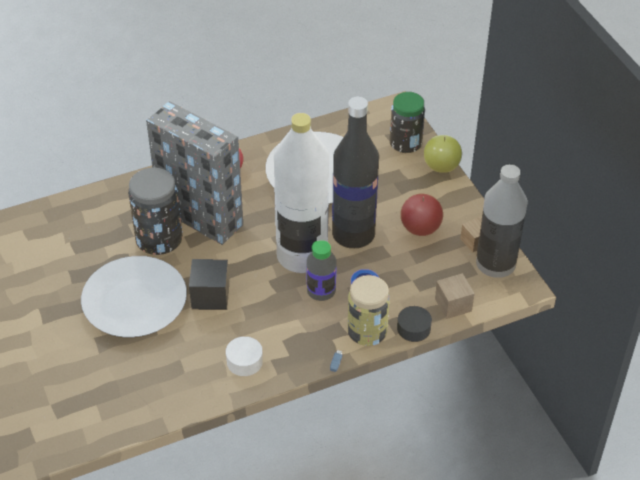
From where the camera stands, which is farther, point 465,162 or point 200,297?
point 465,162

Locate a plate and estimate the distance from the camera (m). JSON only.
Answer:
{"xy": [133, 296], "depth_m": 2.138}

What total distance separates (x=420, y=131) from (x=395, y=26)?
1403 millimetres

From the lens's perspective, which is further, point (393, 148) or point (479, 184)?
point (479, 184)

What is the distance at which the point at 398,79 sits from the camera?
352.7cm

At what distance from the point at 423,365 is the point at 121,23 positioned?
145.5cm

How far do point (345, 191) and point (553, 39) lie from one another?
0.482 metres

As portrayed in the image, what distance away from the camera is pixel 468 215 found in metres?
2.271

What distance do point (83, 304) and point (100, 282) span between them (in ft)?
0.188

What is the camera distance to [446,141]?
2305 mm

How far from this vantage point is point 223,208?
2164mm

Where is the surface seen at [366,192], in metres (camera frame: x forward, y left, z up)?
(2.120, -0.077, 0.078)

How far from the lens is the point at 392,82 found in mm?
3519

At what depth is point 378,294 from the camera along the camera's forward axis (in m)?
2.007

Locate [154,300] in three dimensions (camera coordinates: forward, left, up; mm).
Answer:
(2133, 275, -100)

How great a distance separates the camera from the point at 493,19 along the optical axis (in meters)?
2.458

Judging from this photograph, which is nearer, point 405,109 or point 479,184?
point 405,109

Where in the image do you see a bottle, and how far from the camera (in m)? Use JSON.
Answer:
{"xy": [502, 225], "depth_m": 2.079}

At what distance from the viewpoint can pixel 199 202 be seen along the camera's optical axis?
2.179m
